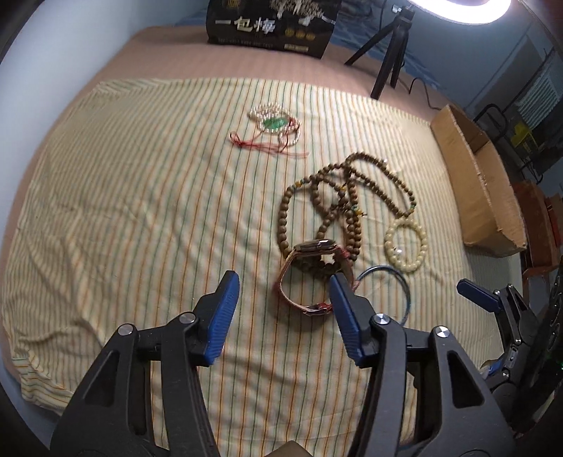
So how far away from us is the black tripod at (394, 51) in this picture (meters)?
0.249 m.
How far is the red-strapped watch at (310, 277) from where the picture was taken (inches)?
6.7 in.
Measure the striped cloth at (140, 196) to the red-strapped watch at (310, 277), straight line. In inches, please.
6.5 in.
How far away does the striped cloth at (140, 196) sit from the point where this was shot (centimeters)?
16.6 cm.
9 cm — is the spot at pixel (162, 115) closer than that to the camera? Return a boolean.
False
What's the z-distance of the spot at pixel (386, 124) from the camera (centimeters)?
27.7 cm.
